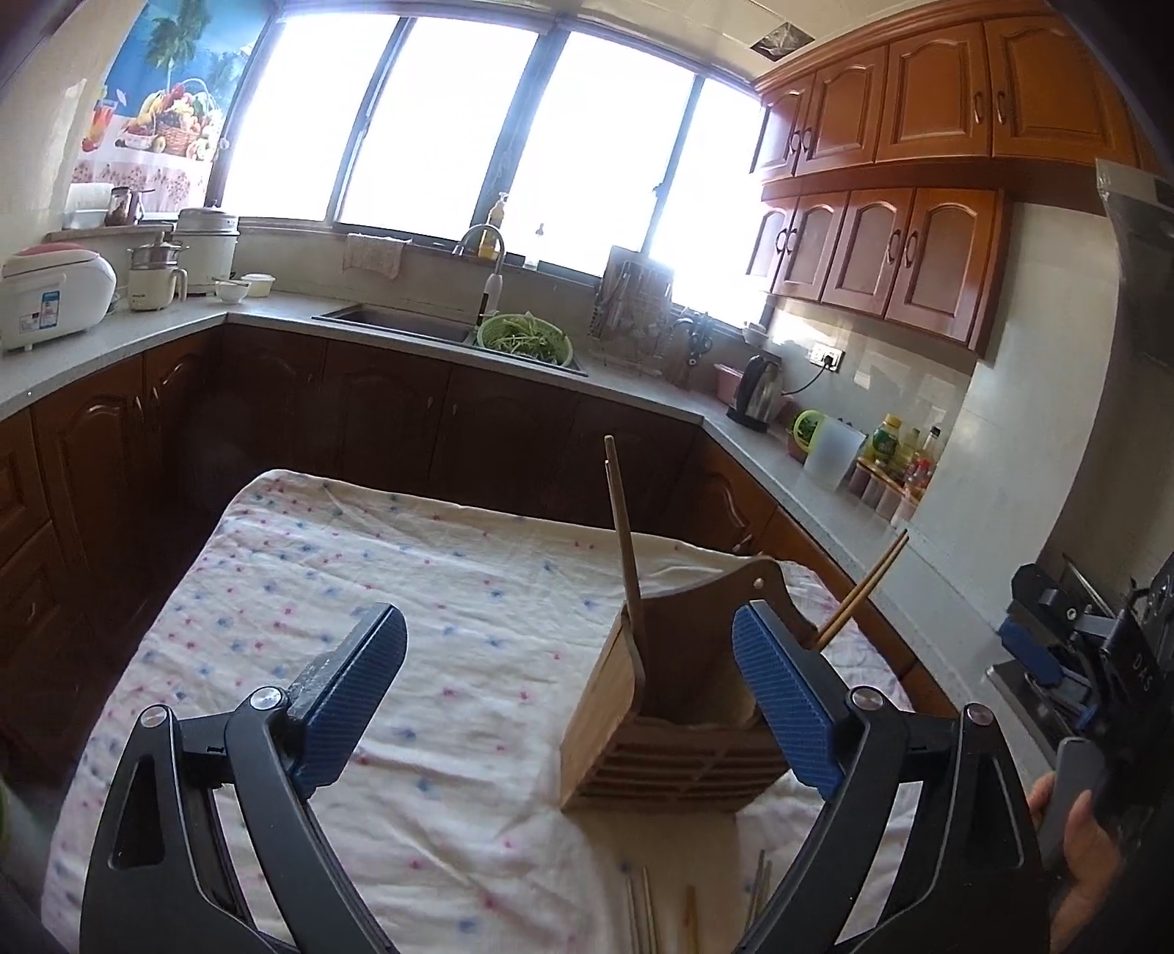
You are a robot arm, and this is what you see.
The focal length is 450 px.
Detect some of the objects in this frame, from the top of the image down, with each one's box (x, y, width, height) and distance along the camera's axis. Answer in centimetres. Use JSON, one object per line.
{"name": "yellow soap bottle", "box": [478, 192, 30, 69], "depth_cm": 147.2}
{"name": "silver faucet", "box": [453, 222, 53, 105], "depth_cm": 143.6}
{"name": "pink towel", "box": [343, 233, 66, 47], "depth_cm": 141.8}
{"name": "white bowl", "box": [241, 273, 34, 25], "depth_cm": 117.4}
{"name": "white bowl", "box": [215, 280, 34, 24], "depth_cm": 102.3}
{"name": "green vegetable basket", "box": [476, 312, 97, 55], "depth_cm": 139.0}
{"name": "black electric kettle", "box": [727, 353, 54, 79], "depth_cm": 129.9}
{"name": "condiment bottle", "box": [865, 415, 37, 50], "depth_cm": 107.9}
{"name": "condiment bottle", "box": [889, 428, 32, 50], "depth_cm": 102.5}
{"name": "wooden chopstick", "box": [605, 435, 41, 217], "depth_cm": 23.5}
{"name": "wooden chopstick", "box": [814, 530, 94, 122], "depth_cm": 24.7}

